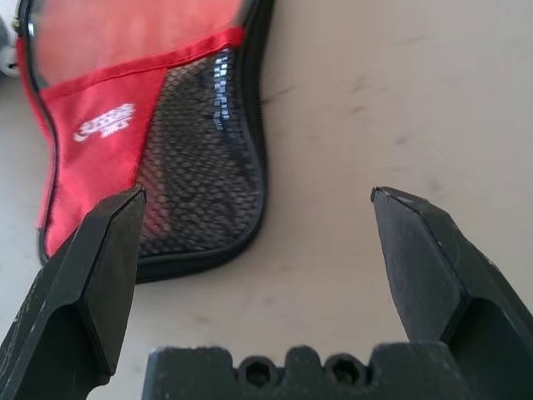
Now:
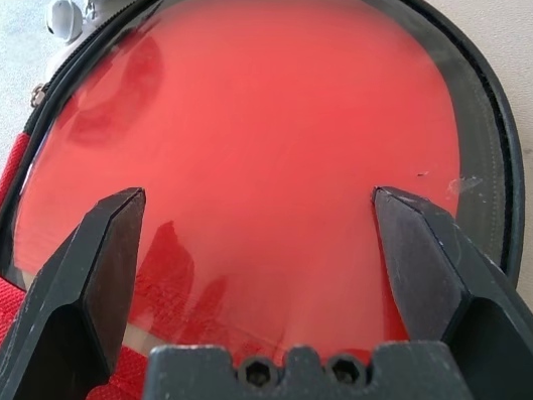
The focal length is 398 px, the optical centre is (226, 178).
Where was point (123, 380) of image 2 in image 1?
hidden
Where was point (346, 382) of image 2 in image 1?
on the gripper
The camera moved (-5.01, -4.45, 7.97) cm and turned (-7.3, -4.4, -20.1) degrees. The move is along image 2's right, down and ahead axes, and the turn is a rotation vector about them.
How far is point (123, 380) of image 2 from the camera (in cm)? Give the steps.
Same point in image 1: hidden, so can't triangulate
Depth ≈ 11.1 cm
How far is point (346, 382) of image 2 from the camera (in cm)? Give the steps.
Same point in image 1: it moves with the camera, so can't triangulate
Depth ≈ 6.1 cm
